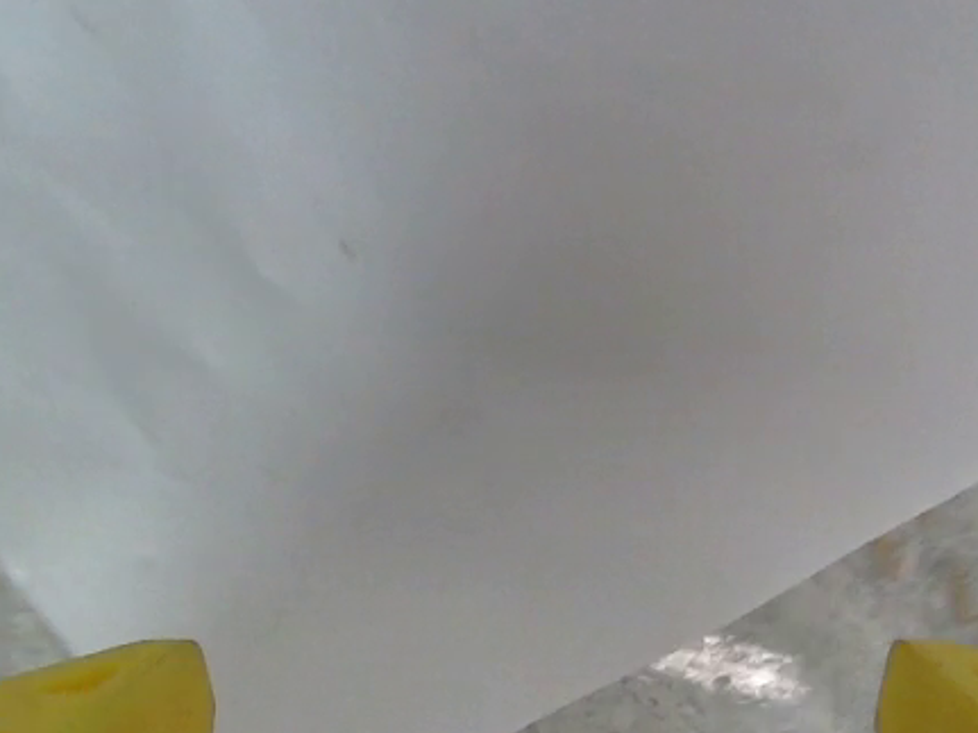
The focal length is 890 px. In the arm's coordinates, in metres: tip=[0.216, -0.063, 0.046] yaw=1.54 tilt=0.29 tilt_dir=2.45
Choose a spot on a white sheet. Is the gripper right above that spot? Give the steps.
White sheet: at (416, 253)
Where the gripper would land: (497, 544)
Gap right in the picture ≈ -0.010 m
Gap up in the picture ≈ 0.043 m
Picture right, in the arm's axes = (cos(yaw), sin(yaw)) = (cos(1.54), sin(1.54)) = (0.031, 1.000)
Picture up, in the arm's axes = (-sin(yaw), cos(yaw)) = (-1.000, 0.031)
Move = gap right · picture right + gap up · picture up = -0.010 · (0.031, 1.000) + 0.043 · (-1.000, 0.031) = (-0.043, -0.009) m
Target = tip + move = (0.216, -0.063) + (-0.043, -0.009) = (0.173, -0.072) m
Distance to move = √((-0.043)² + (-0.009)²) = 0.044 m
Lined up (within 0.02 m)? 0.044 ≥ 0.02, so no
